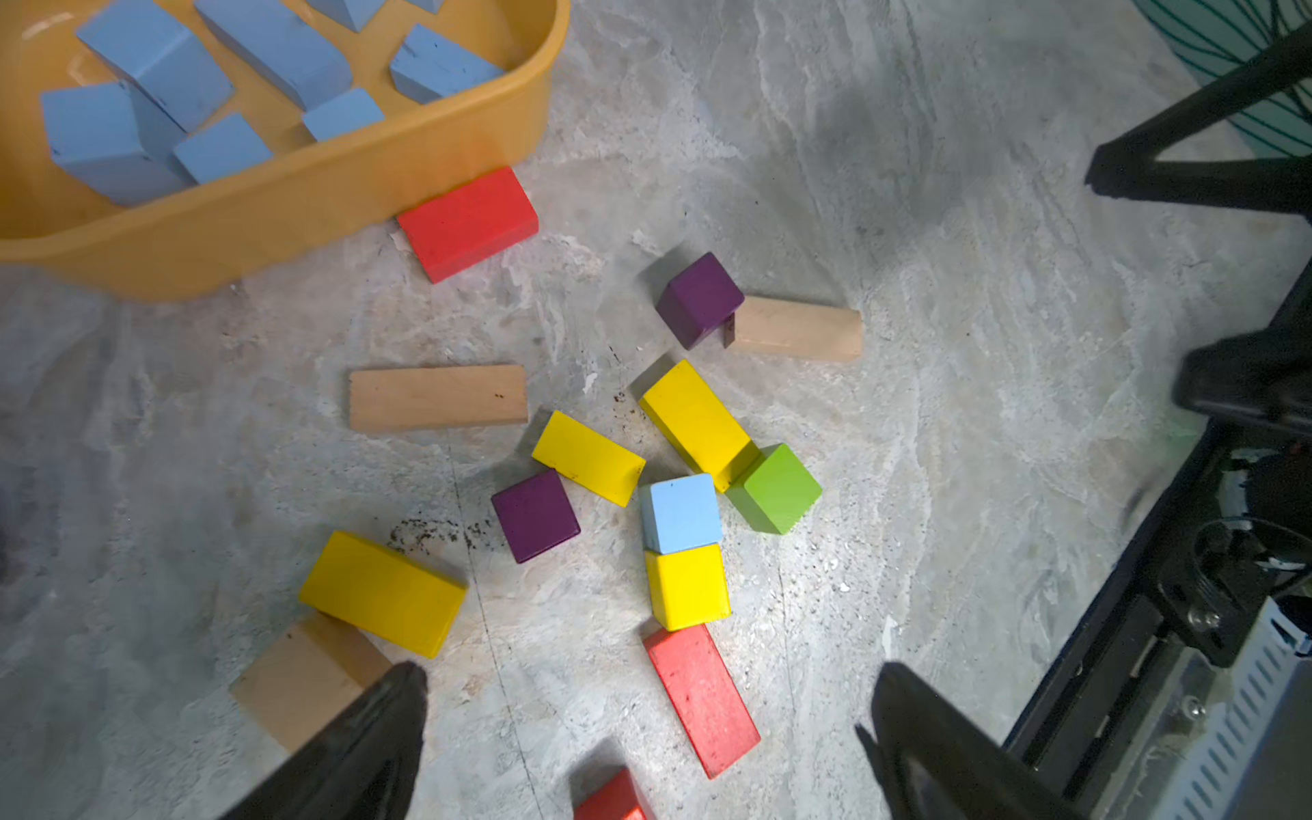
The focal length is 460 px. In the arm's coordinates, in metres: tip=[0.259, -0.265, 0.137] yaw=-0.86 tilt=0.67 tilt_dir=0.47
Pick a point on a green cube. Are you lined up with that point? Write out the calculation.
Green cube: at (772, 493)
Where the gripper would land if lowered straight down: (597, 580)
Offset right in the image ≈ 0.079 m
Offset up in the image ≈ 0.038 m
Image right, in the arm's axes = (cos(yaw), sin(yaw)) = (cos(-0.86), sin(-0.86)) = (0.652, -0.758)
Image up, in the arm's axes = (-sin(yaw), cos(yaw)) = (0.758, 0.652)
Move = offset right · image right + offset up · image up = 0.079 · (0.652, -0.758) + 0.038 · (0.758, 0.652) = (0.080, -0.035) m
Target = tip + move = (0.259, -0.265) + (0.080, -0.035) = (0.339, -0.300) m
Length of the move = √(0.080² + (-0.035)²) = 0.087 m
Lined up (within 0.02 m)? 0.087 ≥ 0.02, so no
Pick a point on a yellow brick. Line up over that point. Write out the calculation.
Yellow brick: at (366, 585)
Where the gripper would land if lowered straight down: (597, 580)
Offset right in the image ≈ -0.098 m
Offset up in the image ≈ 0.003 m
Image right, in the arm's axes = (cos(yaw), sin(yaw)) = (cos(-0.86), sin(-0.86)) = (0.652, -0.758)
Image up, in the arm's axes = (-sin(yaw), cos(yaw)) = (0.758, 0.652)
Move = offset right · image right + offset up · image up = -0.098 · (0.652, -0.758) + 0.003 · (0.758, 0.652) = (-0.062, 0.076) m
Target = tip + move = (0.259, -0.265) + (-0.062, 0.076) = (0.197, -0.189) m
Length of the move = √((-0.062)² + 0.076²) = 0.098 m
Lined up already (within 0.02 m)? 0.098 ≥ 0.02, so no
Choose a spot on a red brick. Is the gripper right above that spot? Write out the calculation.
Red brick: at (699, 687)
Where the gripper would land if lowered straight down: (597, 580)
Offset right in the image ≈ 0.046 m
Offset up in the image ≈ -0.045 m
Image right, in the arm's axes = (cos(yaw), sin(yaw)) = (cos(-0.86), sin(-0.86)) = (0.652, -0.758)
Image up, in the arm's axes = (-sin(yaw), cos(yaw)) = (0.758, 0.652)
Move = offset right · image right + offset up · image up = 0.046 · (0.652, -0.758) + (-0.045) · (0.758, 0.652) = (-0.004, -0.064) m
Target = tip + move = (0.259, -0.265) + (-0.004, -0.064) = (0.255, -0.329) m
Length of the move = √((-0.004)² + (-0.064)²) = 0.064 m
Lined up (within 0.02 m)? 0.064 ≥ 0.02, so no
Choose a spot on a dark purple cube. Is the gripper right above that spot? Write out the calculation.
Dark purple cube: at (699, 303)
Where the gripper would land if lowered straight down: (597, 580)
Offset right in the image ≈ 0.045 m
Offset up in the image ≈ 0.123 m
Image right, in the arm's axes = (cos(yaw), sin(yaw)) = (cos(-0.86), sin(-0.86)) = (0.652, -0.758)
Image up, in the arm's axes = (-sin(yaw), cos(yaw)) = (0.758, 0.652)
Move = offset right · image right + offset up · image up = 0.045 · (0.652, -0.758) + 0.123 · (0.758, 0.652) = (0.123, 0.046) m
Target = tip + move = (0.259, -0.265) + (0.123, 0.046) = (0.382, -0.219) m
Length of the move = √(0.123² + 0.046²) = 0.131 m
Lined up (within 0.02 m)? 0.131 ≥ 0.02, so no
